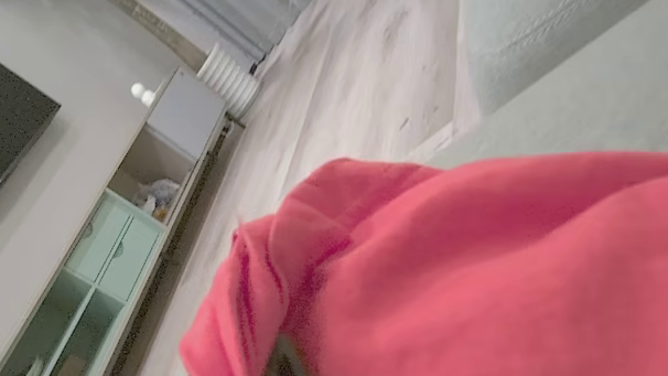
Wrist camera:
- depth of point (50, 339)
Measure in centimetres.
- 200.7 cm.
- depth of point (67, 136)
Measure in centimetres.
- 269.5 cm.
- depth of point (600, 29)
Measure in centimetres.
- 41.9 cm.
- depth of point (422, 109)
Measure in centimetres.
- 139.1 cm.
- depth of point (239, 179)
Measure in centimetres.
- 251.7 cm.
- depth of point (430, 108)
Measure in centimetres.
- 135.0 cm.
